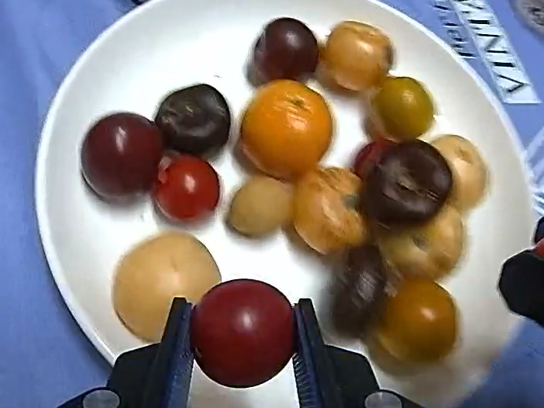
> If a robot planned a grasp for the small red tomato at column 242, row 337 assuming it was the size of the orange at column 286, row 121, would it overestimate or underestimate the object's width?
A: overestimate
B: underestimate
A: overestimate
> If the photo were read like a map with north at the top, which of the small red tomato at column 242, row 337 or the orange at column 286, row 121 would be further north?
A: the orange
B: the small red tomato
A: the orange
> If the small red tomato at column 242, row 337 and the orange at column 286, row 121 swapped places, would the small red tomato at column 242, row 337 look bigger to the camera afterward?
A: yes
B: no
B: no
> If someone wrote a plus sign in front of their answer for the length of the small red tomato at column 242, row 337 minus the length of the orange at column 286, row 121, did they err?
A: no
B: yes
B: yes
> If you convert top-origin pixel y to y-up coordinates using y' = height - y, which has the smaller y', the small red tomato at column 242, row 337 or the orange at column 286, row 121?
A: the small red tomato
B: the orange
A: the small red tomato
